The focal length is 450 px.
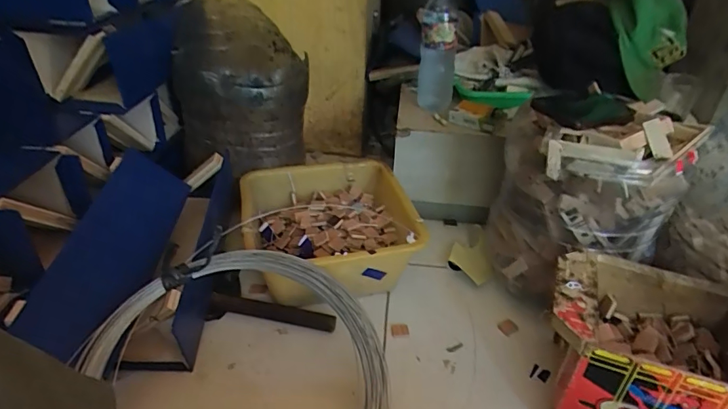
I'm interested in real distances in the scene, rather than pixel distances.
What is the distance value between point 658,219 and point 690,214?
0.486ft

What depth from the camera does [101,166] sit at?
0.697m

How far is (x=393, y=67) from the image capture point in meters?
1.007

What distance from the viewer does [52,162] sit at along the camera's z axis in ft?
1.991

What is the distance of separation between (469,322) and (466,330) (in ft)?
0.052

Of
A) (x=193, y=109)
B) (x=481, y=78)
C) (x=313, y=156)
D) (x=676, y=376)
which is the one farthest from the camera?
(x=313, y=156)

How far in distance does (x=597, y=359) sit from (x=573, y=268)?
0.128 m

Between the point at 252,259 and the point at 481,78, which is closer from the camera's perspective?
the point at 252,259

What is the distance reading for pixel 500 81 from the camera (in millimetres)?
903

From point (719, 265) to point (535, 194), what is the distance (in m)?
0.254

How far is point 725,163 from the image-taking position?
566 millimetres

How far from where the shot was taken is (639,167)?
56.3 centimetres

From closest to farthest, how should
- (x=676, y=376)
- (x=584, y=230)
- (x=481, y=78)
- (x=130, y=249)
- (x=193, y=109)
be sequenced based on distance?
(x=676, y=376)
(x=584, y=230)
(x=130, y=249)
(x=193, y=109)
(x=481, y=78)

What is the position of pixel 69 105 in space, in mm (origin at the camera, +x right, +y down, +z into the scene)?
(-468, -157, 715)

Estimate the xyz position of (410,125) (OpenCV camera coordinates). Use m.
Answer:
(0.083, -0.141, 0.805)

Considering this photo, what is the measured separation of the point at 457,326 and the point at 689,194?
1.203 feet

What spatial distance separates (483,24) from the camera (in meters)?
1.113

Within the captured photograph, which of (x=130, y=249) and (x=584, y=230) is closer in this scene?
(x=584, y=230)

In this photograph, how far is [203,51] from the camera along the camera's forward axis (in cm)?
89.4

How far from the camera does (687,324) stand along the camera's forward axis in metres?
0.549

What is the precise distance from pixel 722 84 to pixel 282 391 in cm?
103.9

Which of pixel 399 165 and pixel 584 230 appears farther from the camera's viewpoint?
pixel 399 165

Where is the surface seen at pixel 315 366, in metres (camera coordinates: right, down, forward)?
(-0.068, 0.228, 0.632)
